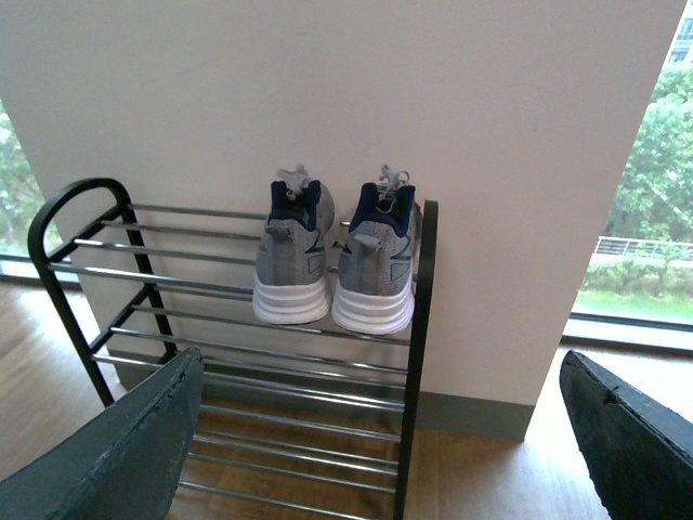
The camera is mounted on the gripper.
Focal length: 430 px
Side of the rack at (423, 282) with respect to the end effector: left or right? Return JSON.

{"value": "right"}

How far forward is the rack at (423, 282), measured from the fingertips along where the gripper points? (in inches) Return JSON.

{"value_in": 12.3}

